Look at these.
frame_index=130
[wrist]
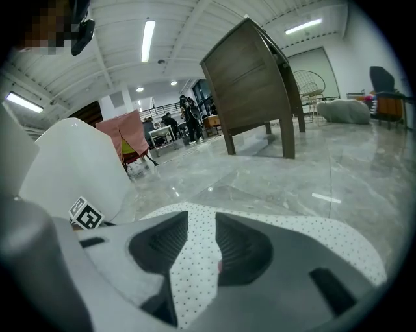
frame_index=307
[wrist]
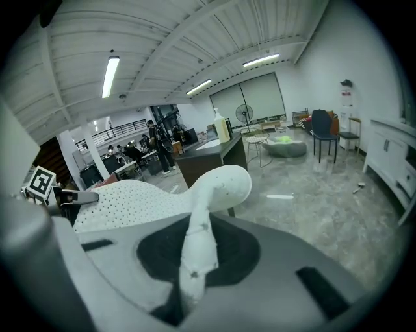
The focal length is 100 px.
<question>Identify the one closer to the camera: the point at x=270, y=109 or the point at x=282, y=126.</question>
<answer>In this photo, of the point at x=270, y=109 and the point at x=282, y=126, the one closer to the camera is the point at x=282, y=126.</answer>
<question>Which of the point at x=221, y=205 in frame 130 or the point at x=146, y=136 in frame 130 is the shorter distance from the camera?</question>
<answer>The point at x=221, y=205 in frame 130 and the point at x=146, y=136 in frame 130 differ in depth, and the closer of them is the point at x=221, y=205 in frame 130.</answer>
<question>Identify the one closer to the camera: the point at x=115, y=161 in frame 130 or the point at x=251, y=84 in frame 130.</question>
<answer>Of the point at x=115, y=161 in frame 130 and the point at x=251, y=84 in frame 130, the camera is closer to the point at x=251, y=84 in frame 130.</answer>
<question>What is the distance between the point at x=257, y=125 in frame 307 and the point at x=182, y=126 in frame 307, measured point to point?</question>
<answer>The point at x=182, y=126 in frame 307 lies at a distance from the point at x=257, y=125 in frame 307 of about 458.3 cm.</answer>
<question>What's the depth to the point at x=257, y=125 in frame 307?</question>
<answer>The z-distance from the camera to the point at x=257, y=125 in frame 307 is 414.8 cm.</answer>
